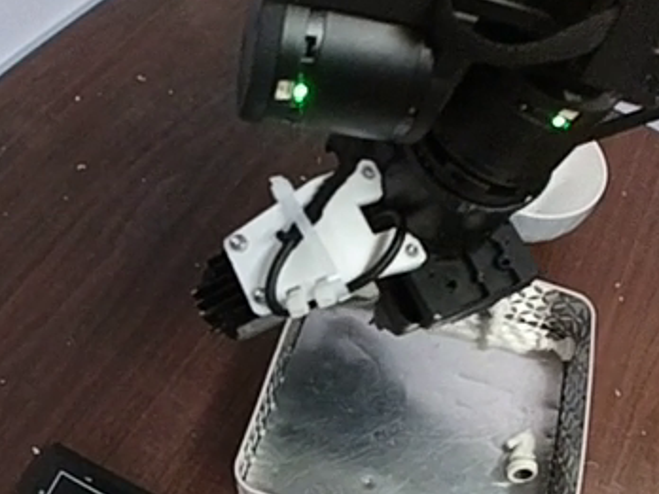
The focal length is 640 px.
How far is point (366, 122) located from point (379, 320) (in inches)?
5.47

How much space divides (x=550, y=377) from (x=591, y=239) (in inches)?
5.26

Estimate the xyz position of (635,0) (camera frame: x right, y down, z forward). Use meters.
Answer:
(0.076, -0.063, 0.140)

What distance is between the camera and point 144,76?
53.7cm

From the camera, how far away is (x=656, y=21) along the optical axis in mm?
145

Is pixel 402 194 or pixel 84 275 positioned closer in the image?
pixel 402 194

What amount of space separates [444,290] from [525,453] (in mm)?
136

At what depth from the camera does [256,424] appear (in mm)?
321

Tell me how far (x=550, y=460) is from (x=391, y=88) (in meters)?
0.26

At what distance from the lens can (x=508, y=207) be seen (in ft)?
0.79

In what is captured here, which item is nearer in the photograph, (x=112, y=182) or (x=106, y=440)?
(x=106, y=440)

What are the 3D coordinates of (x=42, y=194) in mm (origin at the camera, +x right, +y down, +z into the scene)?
(-216, -42, 448)

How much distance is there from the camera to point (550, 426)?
0.36 metres

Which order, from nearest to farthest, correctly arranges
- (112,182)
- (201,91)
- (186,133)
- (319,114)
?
(319,114)
(112,182)
(186,133)
(201,91)

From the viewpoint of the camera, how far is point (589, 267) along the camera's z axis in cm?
44.3

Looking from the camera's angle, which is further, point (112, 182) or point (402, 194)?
point (112, 182)

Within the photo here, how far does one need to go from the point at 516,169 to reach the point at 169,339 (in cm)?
24.8

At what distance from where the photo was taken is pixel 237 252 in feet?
0.86

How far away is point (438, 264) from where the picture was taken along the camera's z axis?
0.28 metres

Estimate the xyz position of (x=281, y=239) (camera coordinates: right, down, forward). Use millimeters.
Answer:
(-20, -3, 258)

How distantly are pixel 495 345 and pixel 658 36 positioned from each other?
0.27m

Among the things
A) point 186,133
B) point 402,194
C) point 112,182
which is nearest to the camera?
point 402,194

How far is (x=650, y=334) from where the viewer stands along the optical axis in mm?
411
